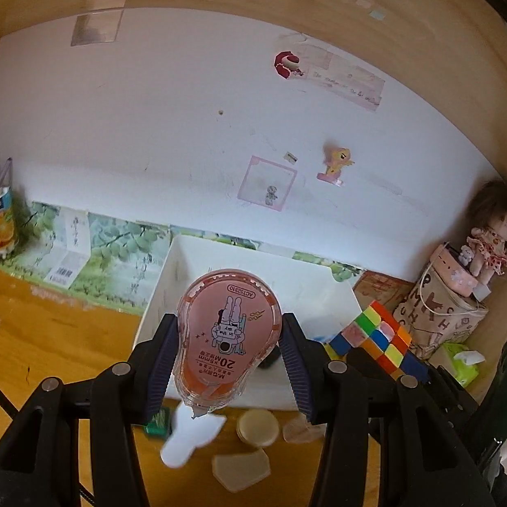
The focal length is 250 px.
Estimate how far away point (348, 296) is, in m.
0.394
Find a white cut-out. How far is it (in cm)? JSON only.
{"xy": [186, 436], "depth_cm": 21.8}
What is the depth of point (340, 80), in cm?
26.0
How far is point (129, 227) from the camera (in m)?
0.397
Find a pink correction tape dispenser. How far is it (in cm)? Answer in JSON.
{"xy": [229, 334], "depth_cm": 10.3}
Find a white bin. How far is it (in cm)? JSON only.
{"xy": [186, 256], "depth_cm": 42.7}
